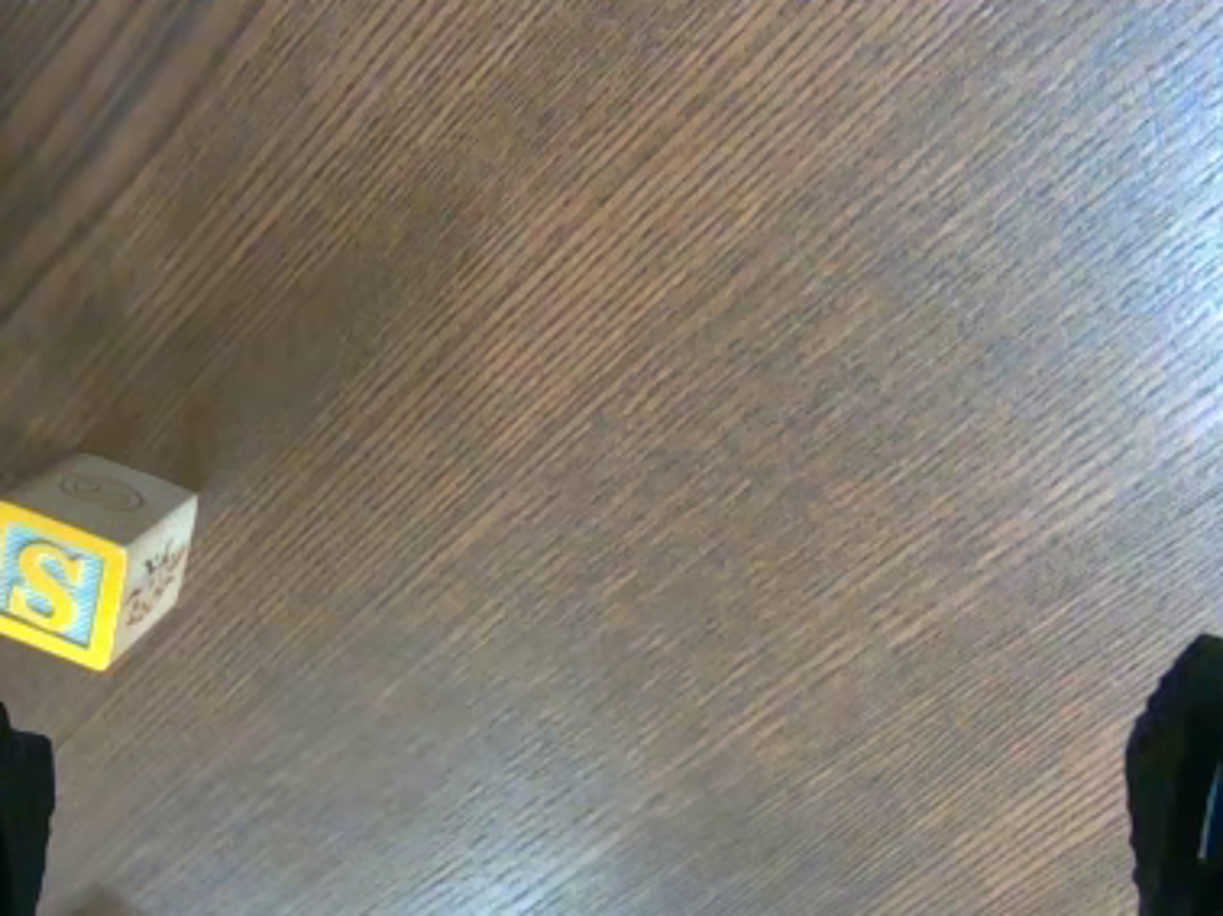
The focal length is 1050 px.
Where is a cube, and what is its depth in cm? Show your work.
Position in the image: (85, 545)
Endpoints: (49, 653), (117, 464)
Size in pixels = √((117 − 49)² + (653 − 464)²) = 201 px
Actual size ≈ 4.2 cm
Depth = focal length × actual size ÷ size in pixels = 1050 × 4.2 ÷ 201 = 21.9 cm
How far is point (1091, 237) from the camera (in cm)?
19.2
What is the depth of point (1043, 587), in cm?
21.0
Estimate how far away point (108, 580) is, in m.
0.210
